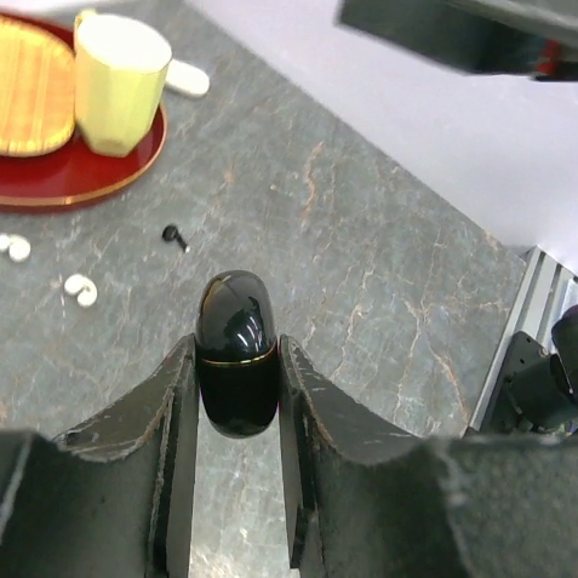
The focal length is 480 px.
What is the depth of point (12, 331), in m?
0.365
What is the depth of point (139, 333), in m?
0.401
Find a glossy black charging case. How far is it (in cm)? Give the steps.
Pixel: (238, 313)
Edges: (231, 272), (243, 437)
Size in pixels = √((243 − 231)² + (437 − 272)²) = 165 px
Actual size ≈ 4.9 cm
Distance = focal length × actual size / size in pixels = 480 × 4.9 / 165 = 14.3 cm
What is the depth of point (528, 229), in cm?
70.1
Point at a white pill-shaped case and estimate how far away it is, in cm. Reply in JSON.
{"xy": [187, 80], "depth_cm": 60.9}
